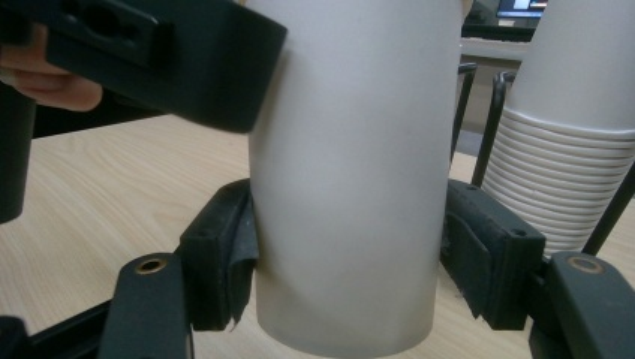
| camera-to-point at 533,171 distance (millimeters) | 188 |
| distance from camera to the point at 231,154 (millimeters) | 403 |
| the point at 243,120 distance from lens (millimeters) | 63 |
| the point at 217,338 z-depth (millimeters) | 180 |
